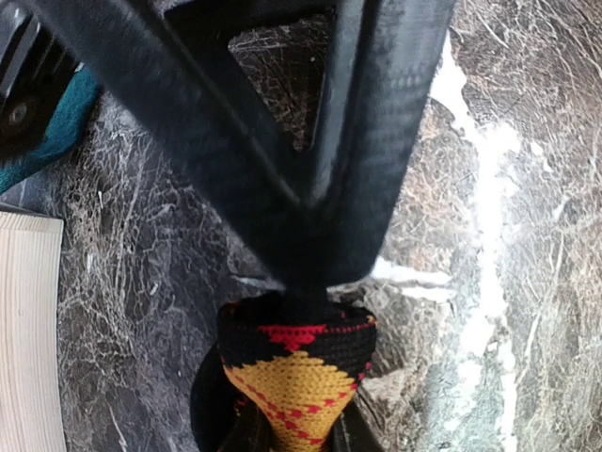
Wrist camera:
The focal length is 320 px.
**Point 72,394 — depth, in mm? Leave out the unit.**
127

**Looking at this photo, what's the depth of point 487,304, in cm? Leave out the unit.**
9.0

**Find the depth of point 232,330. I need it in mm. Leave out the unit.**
73

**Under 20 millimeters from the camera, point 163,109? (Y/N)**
N.

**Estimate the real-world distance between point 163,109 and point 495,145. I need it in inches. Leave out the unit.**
4.0

